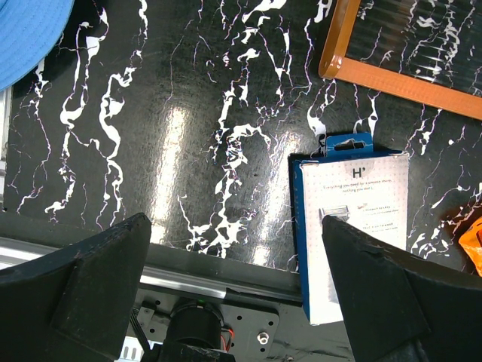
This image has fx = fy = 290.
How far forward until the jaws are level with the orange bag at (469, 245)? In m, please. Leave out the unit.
0.088

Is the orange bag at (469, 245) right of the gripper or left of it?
right

